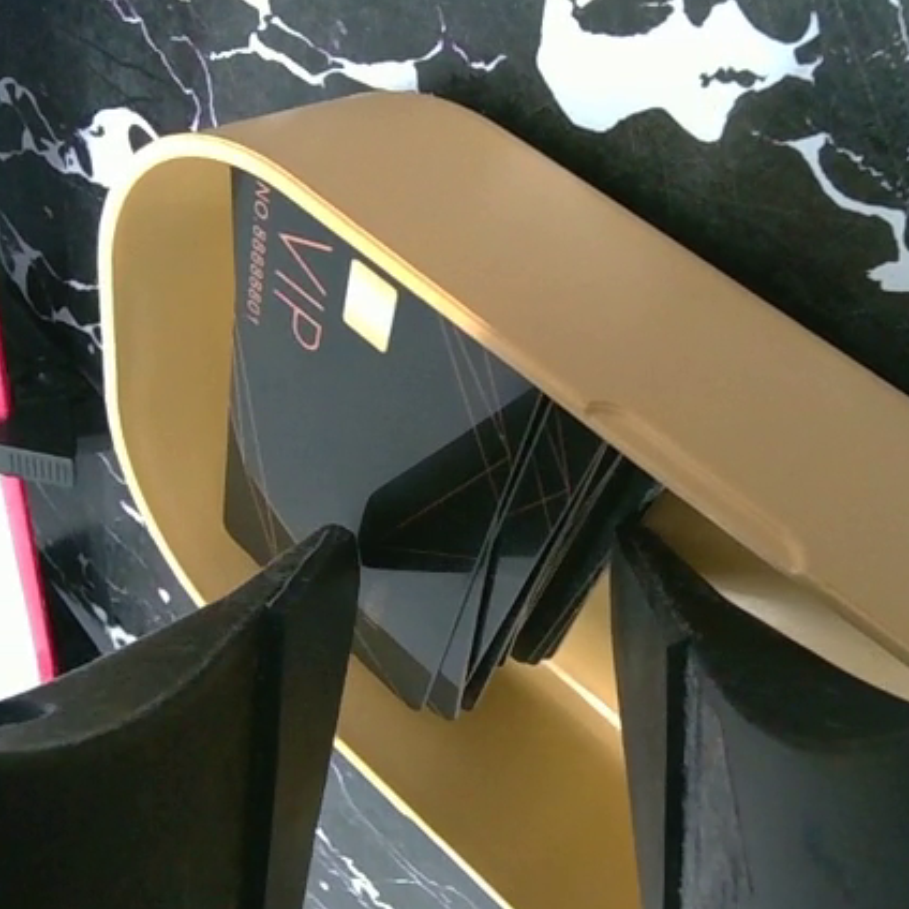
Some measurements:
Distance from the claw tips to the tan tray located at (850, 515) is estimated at 7.0 cm.
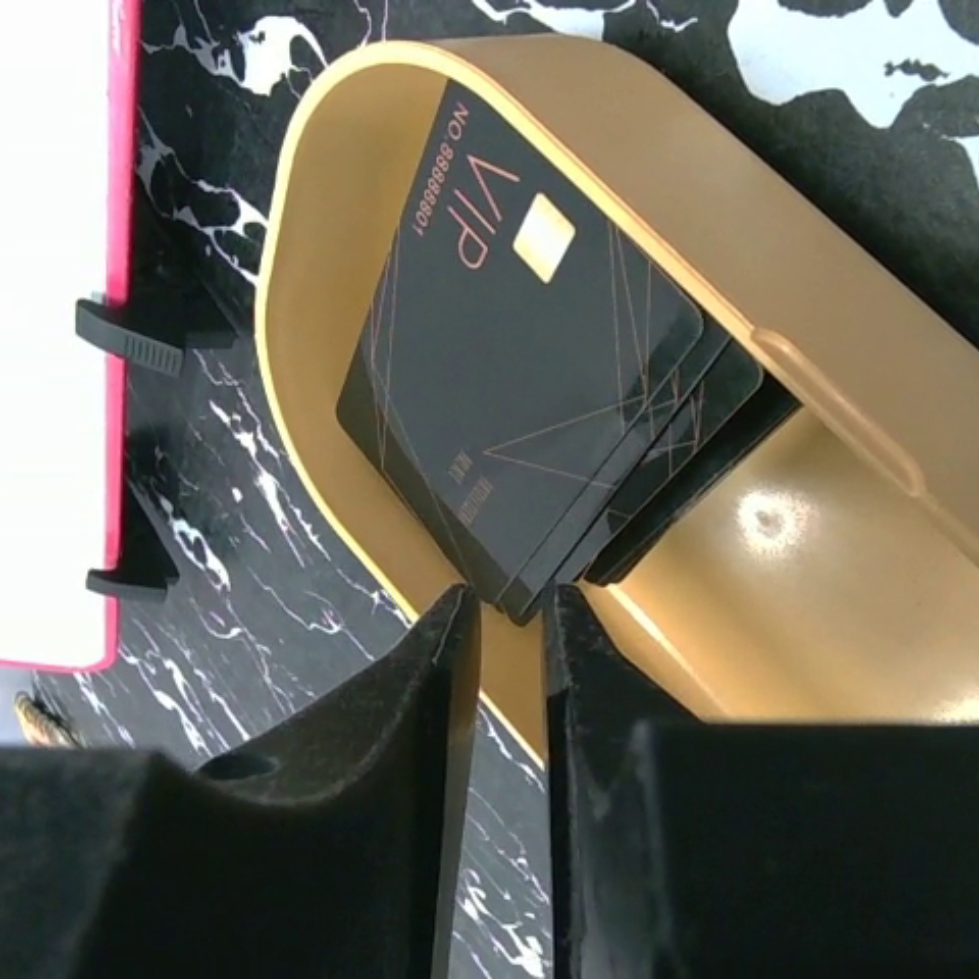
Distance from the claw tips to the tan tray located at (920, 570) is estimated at 6.8 cm.
